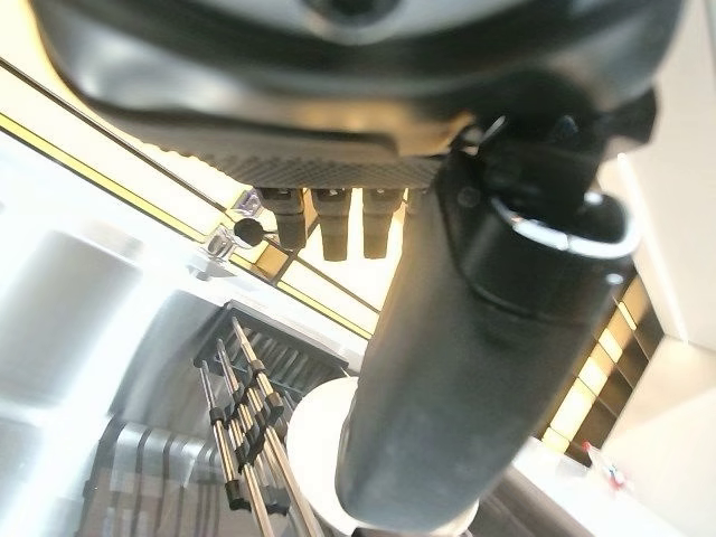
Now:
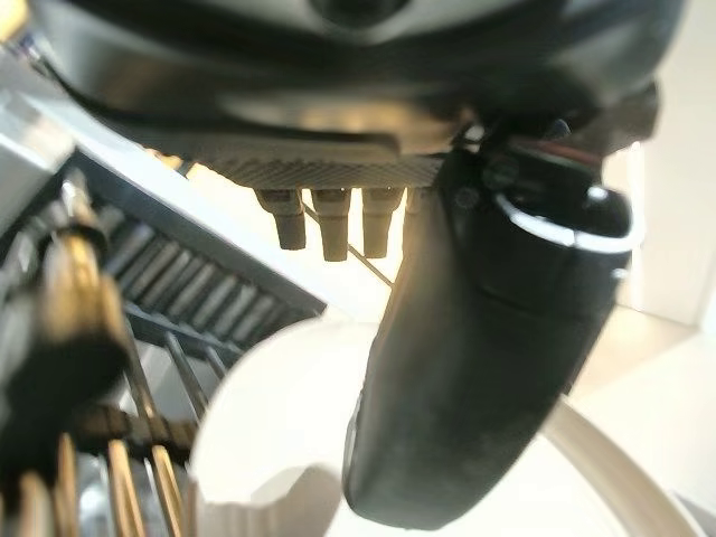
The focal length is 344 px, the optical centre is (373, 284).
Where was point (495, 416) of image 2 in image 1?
on the gripper
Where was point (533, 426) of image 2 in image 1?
on the gripper
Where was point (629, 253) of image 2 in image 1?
on the gripper
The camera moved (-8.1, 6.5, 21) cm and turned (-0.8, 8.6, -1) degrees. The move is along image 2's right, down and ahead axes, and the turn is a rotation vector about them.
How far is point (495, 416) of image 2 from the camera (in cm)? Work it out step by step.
Match in image 1: it moves with the camera, so can't triangulate
Estimated depth ≈ 6.3 cm
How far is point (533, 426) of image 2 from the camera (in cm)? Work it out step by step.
Match in image 1: it moves with the camera, so can't triangulate
Estimated depth ≈ 6.4 cm
